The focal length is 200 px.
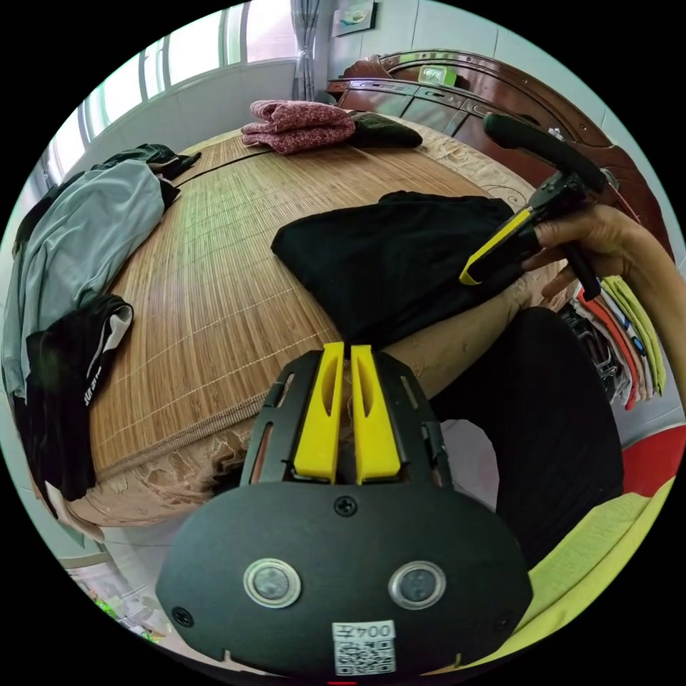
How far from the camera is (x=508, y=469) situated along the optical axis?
0.713 feet

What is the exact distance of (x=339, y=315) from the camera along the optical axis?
0.199 meters

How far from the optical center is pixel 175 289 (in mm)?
231

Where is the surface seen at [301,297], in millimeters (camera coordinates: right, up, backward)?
(-51, 60, -230)

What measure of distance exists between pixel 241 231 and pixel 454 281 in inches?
13.25

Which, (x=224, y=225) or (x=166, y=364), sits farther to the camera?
(x=224, y=225)

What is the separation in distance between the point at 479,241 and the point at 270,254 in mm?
327

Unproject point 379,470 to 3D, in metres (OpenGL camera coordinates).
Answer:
(0.012, -0.041, -0.061)

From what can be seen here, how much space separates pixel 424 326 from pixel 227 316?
224 millimetres

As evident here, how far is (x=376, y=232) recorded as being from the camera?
0.253m

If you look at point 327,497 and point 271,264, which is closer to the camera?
point 327,497

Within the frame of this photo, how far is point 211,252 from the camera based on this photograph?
259 millimetres

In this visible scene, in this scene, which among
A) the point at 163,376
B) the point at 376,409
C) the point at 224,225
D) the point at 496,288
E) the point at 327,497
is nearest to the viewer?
the point at 327,497

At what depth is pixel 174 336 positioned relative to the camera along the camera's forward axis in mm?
201

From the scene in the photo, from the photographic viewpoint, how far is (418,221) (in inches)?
10.52

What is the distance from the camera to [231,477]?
182mm

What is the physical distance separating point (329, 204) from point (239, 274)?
0.691 ft

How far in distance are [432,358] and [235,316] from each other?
23.6 cm

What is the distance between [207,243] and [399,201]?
0.336m

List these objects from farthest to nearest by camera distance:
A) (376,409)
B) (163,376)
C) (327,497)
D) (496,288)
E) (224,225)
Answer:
(224,225) → (496,288) → (163,376) → (376,409) → (327,497)

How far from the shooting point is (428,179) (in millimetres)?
407

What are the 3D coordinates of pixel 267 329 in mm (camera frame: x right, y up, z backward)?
(-84, 22, -211)

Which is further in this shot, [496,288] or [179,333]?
[496,288]
